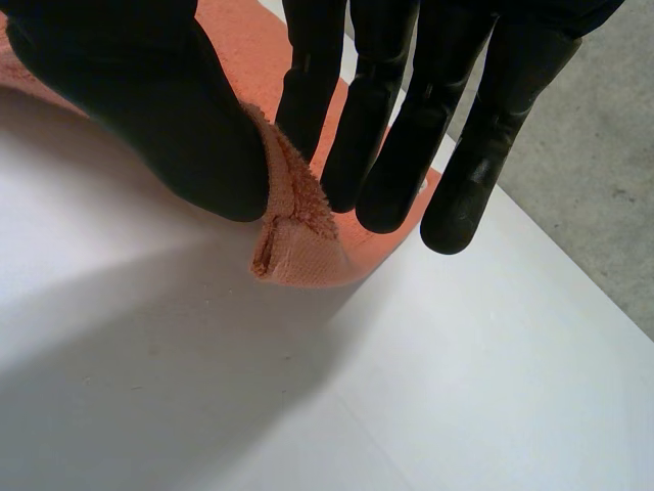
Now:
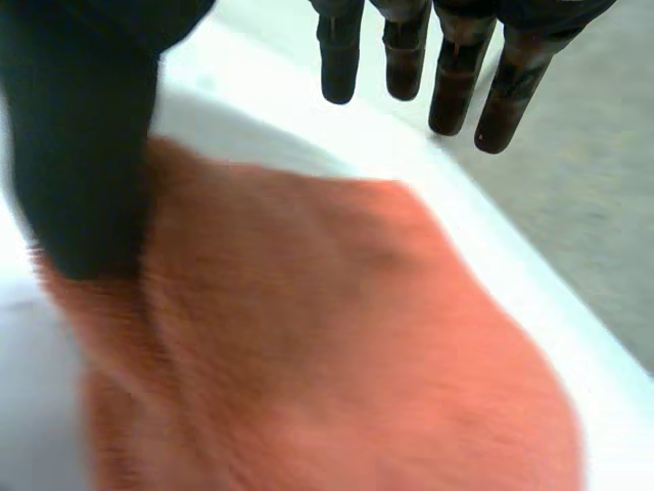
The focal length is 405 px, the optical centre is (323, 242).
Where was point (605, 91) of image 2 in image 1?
out of view
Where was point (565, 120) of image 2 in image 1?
out of view
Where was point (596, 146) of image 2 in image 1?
out of view
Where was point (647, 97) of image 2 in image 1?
out of view
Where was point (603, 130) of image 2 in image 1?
out of view
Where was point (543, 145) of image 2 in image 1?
out of view
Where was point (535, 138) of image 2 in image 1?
out of view
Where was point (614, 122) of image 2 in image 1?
out of view
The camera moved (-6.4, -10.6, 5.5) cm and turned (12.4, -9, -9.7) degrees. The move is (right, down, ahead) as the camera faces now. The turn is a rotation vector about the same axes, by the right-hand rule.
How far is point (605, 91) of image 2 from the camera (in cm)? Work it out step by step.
Same point in image 1: out of view, so can't triangulate
Depth ≈ 56.3 cm
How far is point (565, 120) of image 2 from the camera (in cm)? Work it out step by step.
Same point in image 1: out of view, so can't triangulate
Depth ≈ 59.6 cm
